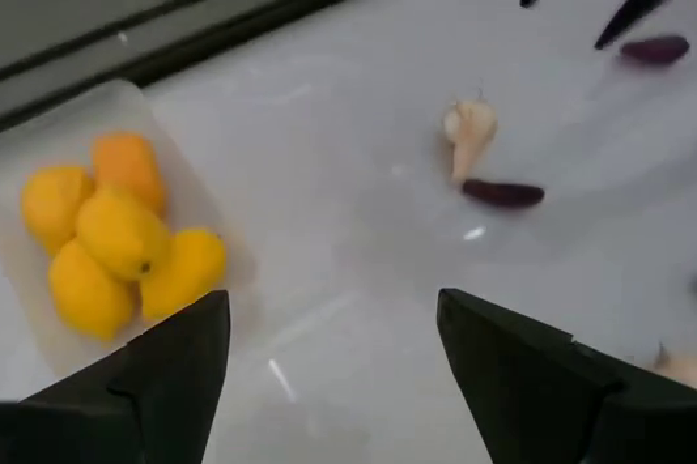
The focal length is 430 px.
<question>Say someone nudges the yellow fruit seen at (58, 188) straight toward the middle of the picture. Would it slide left or right?</question>
<answer>right</answer>
<question>Fill the blank with right or left so the sentence is correct for the camera view: 'The gripper is not to the ___ of the yellow fruit seen at (58, 188).'</question>
<answer>left</answer>
